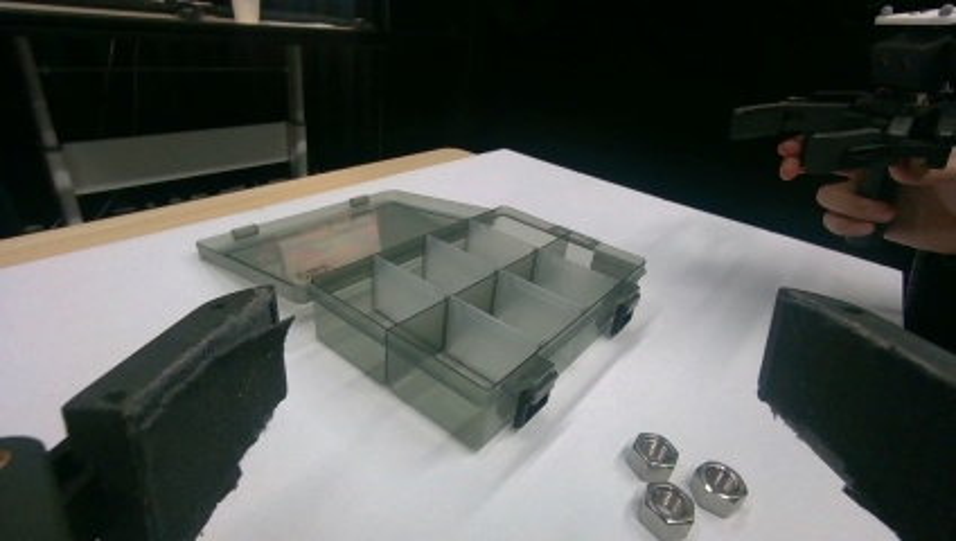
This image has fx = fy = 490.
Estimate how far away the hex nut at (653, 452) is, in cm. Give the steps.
True span ~ 2.4 cm
Endpoints: (641, 478), (662, 436)
Span in pixels = sqrt((662 - 641)**2 + (478 - 436)**2) = 47 px
Depth = focal length * true span / span in pixels = 490 * 2.4 / 47 = 25.0 cm
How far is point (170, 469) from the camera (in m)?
0.058
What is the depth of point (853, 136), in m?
0.327
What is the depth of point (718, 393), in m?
0.302
